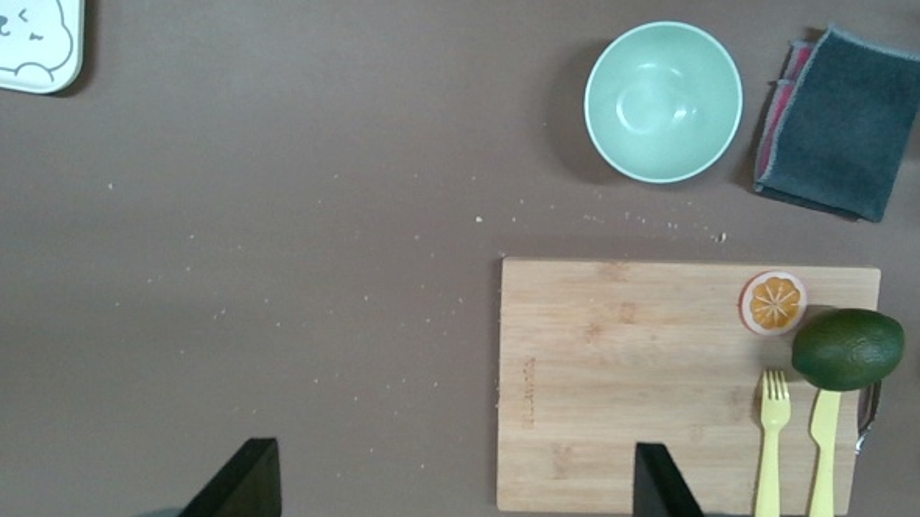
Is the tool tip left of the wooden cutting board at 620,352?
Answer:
Yes
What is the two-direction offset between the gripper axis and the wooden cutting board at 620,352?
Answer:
11.8 centimeters to the right / 8.3 centimeters down
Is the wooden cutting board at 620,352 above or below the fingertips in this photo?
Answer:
Above
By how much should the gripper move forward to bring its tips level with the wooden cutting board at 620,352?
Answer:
Approx. 35.7 centimeters
